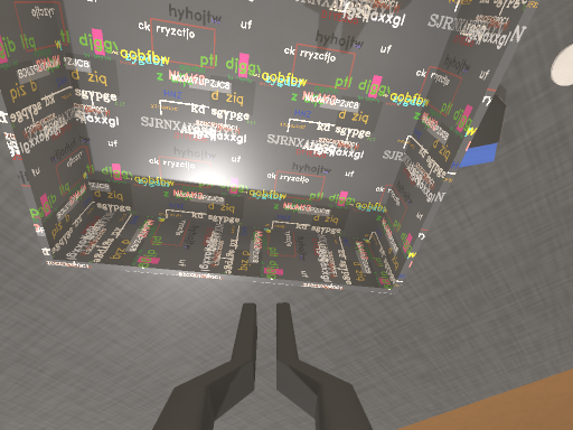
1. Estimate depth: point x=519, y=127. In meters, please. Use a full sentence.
Seen from the camera, point x=519, y=127 lies at a depth of 0.223 metres.
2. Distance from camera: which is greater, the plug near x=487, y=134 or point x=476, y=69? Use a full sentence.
Between point x=476, y=69 and the plug near x=487, y=134, the one that lies farther from the camera is the plug near x=487, y=134.
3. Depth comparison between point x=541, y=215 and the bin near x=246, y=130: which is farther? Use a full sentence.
From the camera's viewpoint, the farther of point x=541, y=215 and the bin near x=246, y=130 is point x=541, y=215.
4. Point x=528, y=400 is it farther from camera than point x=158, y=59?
yep
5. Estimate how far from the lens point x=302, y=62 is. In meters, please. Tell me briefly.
The depth of point x=302, y=62 is 0.192 metres.
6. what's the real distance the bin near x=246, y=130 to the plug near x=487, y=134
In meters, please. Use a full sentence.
From the bin near x=246, y=130 to the plug near x=487, y=134 it is 0.156 metres.
